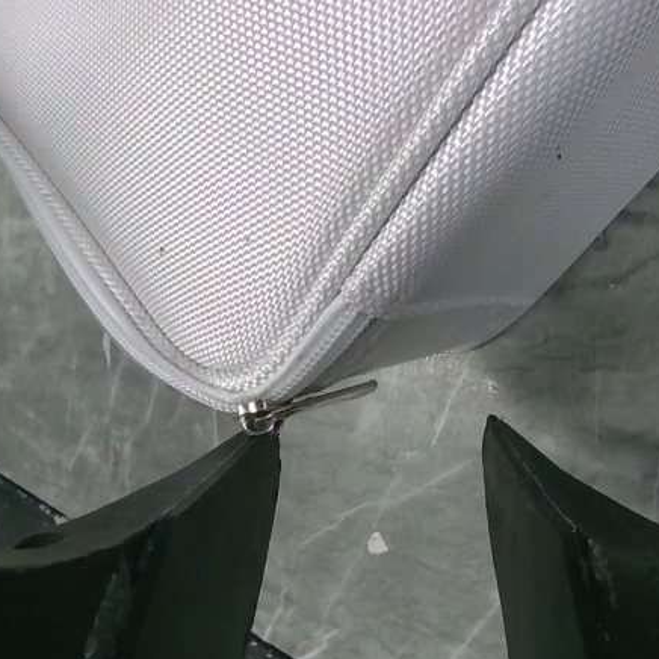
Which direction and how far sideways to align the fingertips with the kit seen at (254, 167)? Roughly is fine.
About 2 centimetres to the left, I think.
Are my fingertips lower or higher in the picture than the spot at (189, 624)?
In the picture, the fingertips appear higher than the spot at (189, 624).
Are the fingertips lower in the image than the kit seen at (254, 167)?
Yes.
